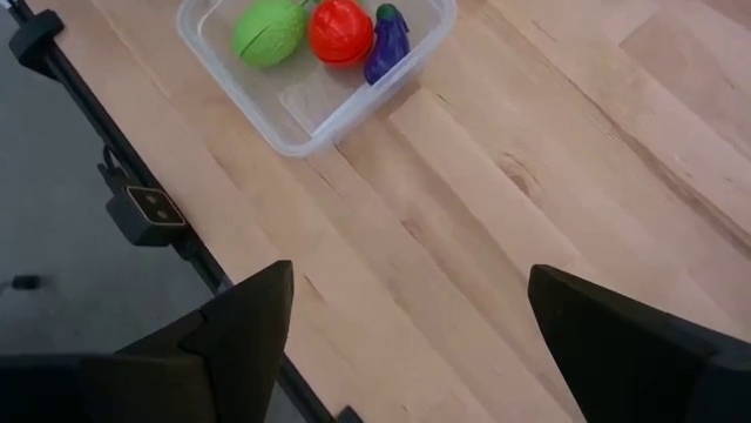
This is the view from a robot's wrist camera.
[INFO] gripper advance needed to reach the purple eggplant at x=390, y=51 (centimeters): 24.1
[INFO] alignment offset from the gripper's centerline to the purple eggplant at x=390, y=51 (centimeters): right by 0.3 and up by 7.1
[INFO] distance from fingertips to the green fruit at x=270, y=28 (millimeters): 281
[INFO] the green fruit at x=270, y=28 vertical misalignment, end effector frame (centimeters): up by 8.9
